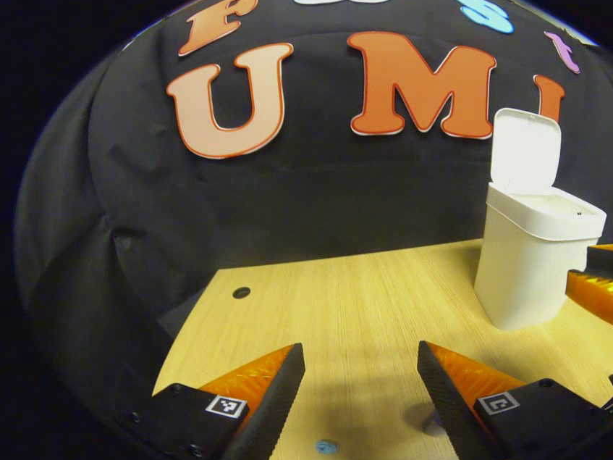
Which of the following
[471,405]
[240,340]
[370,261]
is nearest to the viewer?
[471,405]

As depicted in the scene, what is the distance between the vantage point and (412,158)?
433mm

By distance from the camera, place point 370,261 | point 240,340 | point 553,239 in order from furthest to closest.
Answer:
1. point 370,261
2. point 240,340
3. point 553,239

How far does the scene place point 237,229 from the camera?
54.3 centimetres

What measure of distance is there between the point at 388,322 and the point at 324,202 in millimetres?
306

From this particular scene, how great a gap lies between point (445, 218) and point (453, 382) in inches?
20.67

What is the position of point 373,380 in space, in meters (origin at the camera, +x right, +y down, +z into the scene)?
(0.081, 0.240, 0.251)

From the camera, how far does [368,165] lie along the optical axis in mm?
450

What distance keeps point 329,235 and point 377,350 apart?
1.036 feet

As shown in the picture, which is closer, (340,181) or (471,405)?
(471,405)

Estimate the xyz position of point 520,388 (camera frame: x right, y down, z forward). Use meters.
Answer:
(0.086, 0.078, 0.042)

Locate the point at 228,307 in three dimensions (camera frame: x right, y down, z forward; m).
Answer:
(-0.181, 0.187, 0.470)

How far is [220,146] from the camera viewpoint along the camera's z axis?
1.440 feet

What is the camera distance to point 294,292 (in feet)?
1.592

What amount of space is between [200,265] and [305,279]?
30.1 centimetres

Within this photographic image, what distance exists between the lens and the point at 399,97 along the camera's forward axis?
362 millimetres

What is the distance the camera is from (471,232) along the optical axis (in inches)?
20.37

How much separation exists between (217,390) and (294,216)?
1.485 ft

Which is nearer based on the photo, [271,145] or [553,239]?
[553,239]

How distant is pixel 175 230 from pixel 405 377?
60.7 centimetres

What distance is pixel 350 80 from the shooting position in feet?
1.168

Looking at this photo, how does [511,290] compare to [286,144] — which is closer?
[511,290]

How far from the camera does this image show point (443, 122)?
37.6 cm
